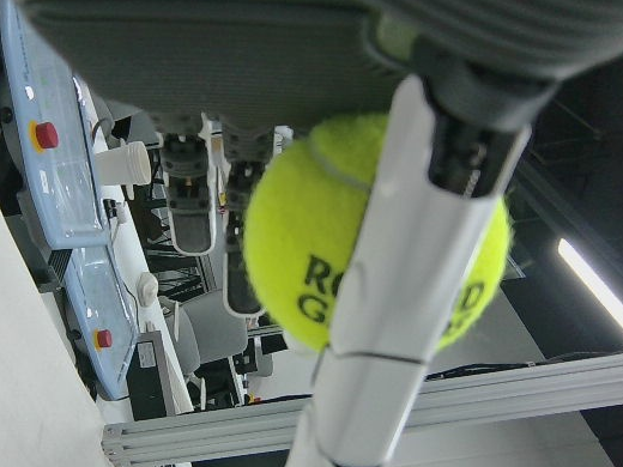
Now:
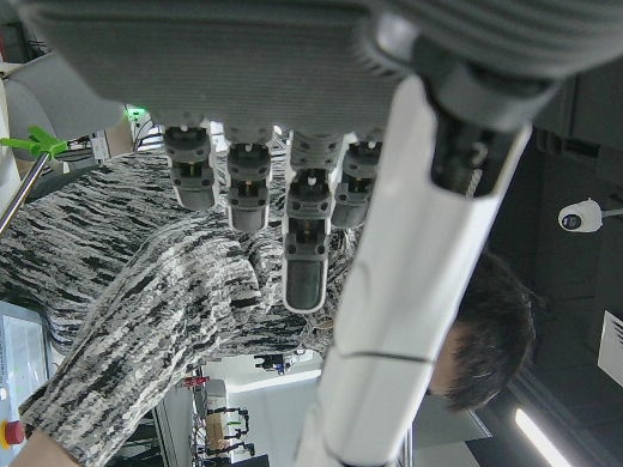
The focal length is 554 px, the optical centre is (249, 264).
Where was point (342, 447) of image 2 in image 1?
moved
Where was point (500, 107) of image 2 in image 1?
on the gripper
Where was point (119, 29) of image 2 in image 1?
on the gripper
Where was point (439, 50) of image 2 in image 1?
on the gripper
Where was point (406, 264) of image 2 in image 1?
moved
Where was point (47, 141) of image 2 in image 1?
out of view
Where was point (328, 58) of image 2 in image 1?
on the gripper
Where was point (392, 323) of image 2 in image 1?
moved
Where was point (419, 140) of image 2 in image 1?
on the gripper
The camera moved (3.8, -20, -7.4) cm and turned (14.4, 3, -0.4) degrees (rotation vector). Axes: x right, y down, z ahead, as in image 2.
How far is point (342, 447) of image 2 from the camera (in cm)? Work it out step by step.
Match in image 1: it moved, so can't triangulate
Estimated depth ≈ 9.7 cm
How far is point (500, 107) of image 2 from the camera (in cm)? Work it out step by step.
Match in image 1: it moves with the camera, so can't triangulate
Estimated depth ≈ 6.6 cm
